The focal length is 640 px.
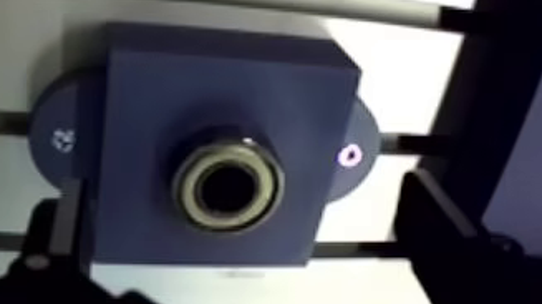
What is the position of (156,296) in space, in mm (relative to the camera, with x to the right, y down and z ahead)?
(-44, 58, 247)

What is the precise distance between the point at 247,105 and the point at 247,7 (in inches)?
1.33

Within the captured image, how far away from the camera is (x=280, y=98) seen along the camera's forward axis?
7.35 inches

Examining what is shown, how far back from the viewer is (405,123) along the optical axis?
0.23 m

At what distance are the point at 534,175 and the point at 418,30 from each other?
0.303 feet

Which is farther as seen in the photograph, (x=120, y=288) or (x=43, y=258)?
(x=120, y=288)

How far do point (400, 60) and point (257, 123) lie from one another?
0.06 meters

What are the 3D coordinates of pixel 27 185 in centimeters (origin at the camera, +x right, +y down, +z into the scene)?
(-8.3, 1.2, 20.7)

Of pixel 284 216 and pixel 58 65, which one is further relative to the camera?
pixel 284 216

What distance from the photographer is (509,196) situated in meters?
0.26

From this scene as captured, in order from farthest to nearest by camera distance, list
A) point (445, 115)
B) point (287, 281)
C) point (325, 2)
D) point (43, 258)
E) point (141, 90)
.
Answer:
point (287, 281)
point (445, 115)
point (325, 2)
point (141, 90)
point (43, 258)

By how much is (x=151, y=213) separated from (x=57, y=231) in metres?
0.06

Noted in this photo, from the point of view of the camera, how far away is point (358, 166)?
22.5cm

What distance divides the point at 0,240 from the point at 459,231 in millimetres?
162

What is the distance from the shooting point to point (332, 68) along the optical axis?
7.35 inches

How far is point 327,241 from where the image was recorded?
10.35 inches

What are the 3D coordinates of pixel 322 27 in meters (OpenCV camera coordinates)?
(0.017, -0.040, 0.205)

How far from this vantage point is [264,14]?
7.79 inches

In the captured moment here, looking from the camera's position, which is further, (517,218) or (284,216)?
(517,218)

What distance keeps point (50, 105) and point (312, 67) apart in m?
0.08

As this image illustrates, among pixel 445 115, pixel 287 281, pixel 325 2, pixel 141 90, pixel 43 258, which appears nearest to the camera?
pixel 43 258

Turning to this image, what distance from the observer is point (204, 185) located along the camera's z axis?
0.617ft

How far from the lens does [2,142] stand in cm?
19.7
